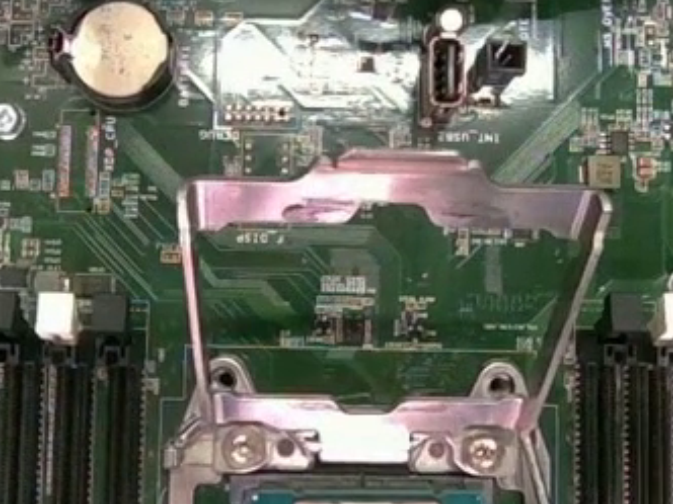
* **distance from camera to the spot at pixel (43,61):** 16.5 cm
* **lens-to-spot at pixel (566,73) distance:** 17.1 cm
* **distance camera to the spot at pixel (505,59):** 16.2 cm
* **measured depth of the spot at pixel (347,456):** 15.4 cm
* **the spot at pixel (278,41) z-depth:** 16.8 cm
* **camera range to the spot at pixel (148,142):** 16.5 cm
